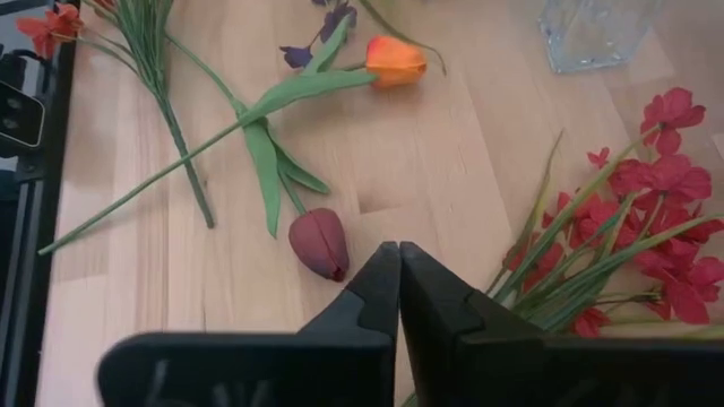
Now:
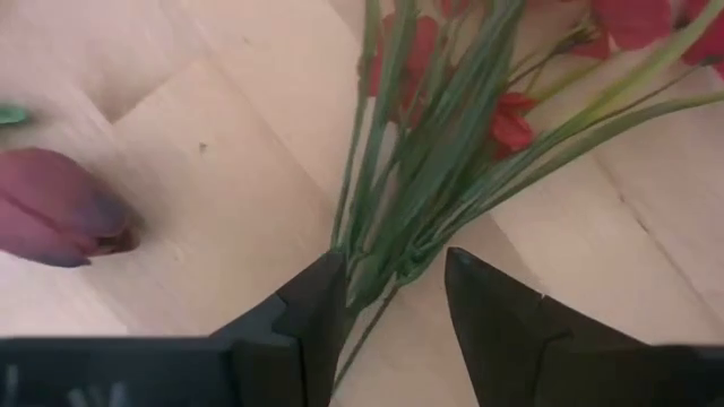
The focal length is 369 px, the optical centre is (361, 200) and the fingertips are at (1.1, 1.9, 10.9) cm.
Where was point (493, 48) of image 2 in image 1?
[593, 279]
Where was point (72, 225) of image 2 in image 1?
[336, 257]
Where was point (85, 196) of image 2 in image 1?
[345, 245]
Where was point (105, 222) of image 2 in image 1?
[345, 262]
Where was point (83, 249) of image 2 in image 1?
[332, 272]
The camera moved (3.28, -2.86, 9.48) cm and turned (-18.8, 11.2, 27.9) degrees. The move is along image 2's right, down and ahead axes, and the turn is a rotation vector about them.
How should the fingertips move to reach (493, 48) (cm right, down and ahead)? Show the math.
Match in image 1: (593, 279)
Lens distortion: small
Corrected for the turn = (593, 279) rotated by (18.8, -11.2, -27.9) degrees = (490, 66)
Shift in y = 66 − 48 = 18 px
Pixels from centre = 66 − 200 = -134 px
Depth = (focal length × move down − pixels from centre × move ahead) ÷ shift = (369 × (-2.86) − (-134) × 9.48) ÷ 18 = (-1055.34 − (-1270.32)) ÷ 18 = 214.98 ÷ 18 = 11.9 cm
Right of the camera = (x − centre x) × depth ÷ focal length = (493 − 361) × 11.9 ÷ 369 = 4.3 cm
Down from the camera = (y − centre y) × depth ÷ focal length = (48 − 200) × 11.9 ÷ 369 = -4.9 cm
From the fingertips = (right, down, depth) − fingertips = (4.3, -4.9, 11.9) − (1.1, 1.9, 10.9) = (3.2, -6.8, 1.0) cm
Would the fingertips close on that exact spot? no
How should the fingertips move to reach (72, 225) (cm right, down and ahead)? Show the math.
Match in image 1: (336, 257)
Lens distortion: small
Corrected for the turn = (336, 257) rotated by (18.8, -11.2, -27.9) degrees = (265, 162)
Shift in x = 265 − 72 = 193 px
Pixels from centre = 265 − 361 = -96 px
Depth = (focal length × move right − pixels from centre × move ahead) ÷ shift = (369 × 3.28 − (-96) × 9.48) ÷ 193 = (1210.32 − (-910.08)) ÷ 193 = 2120.4 ÷ 193 = 11.0 cm
Right of the camera = (x − centre x) × depth ÷ focal length = (72 − 361) × 11.0 ÷ 369 = -8.6 cm
Down from the camera = (y − centre y) × depth ÷ focal length = (225 − 200) × 11.0 ÷ 369 = 0.7 cm
From the fingertips = (right, down, depth) − fingertips = (-8.6, 0.7, 11.0) − (1.1, 1.9, 10.9) = (-9.7, -1.2, 0.1) cm
Would the fingertips close on that exact spot? no
